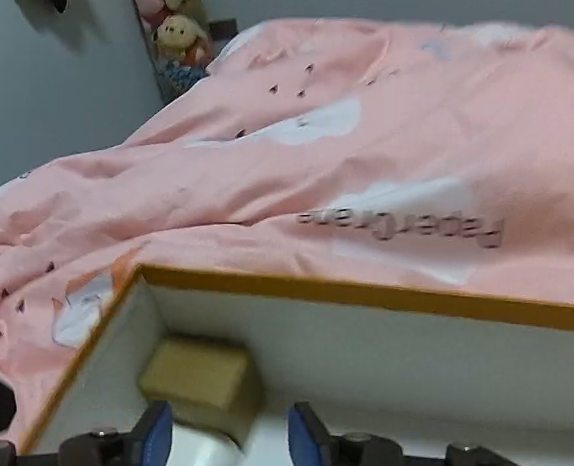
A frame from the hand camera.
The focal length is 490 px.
pixel of the small tan carton - 198,373
nearer of the surface at 363,163 and the open box at 406,304 - The open box at 406,304
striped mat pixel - Not in this picture
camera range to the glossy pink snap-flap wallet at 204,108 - Glossy pink snap-flap wallet not found
the surface at 39,304 observed depth - 42 cm
rumpled pink duvet pixel - 373,148
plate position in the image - Plate not visible
